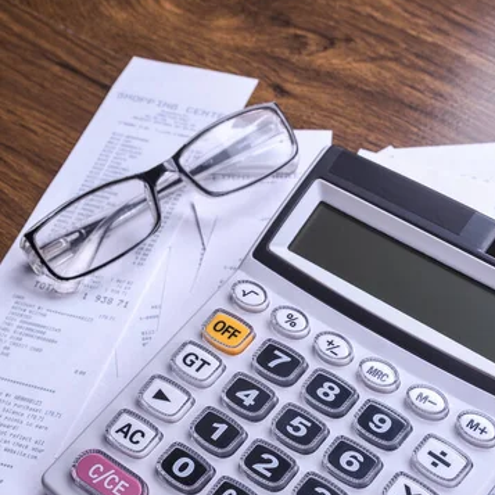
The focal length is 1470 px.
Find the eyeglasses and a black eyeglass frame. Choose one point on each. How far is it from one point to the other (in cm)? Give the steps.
Eyeglasses: pixel (143, 193), depth ≈ 66.6 cm
Black eyeglass frame: pixel (153, 190), depth ≈ 65.9 cm
Difference in the image plane ≈ 0.5 cm
Depth difference = 66.6 - 65.9 = 0.7 cm
Straight-line distance = sqrt(difference in the image plane^2 + depth difference^2) = sqrt(0.5^2 + 0.7^2) = 0.9 cm
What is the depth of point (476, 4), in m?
0.731
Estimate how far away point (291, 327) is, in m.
0.594
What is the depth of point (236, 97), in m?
0.706
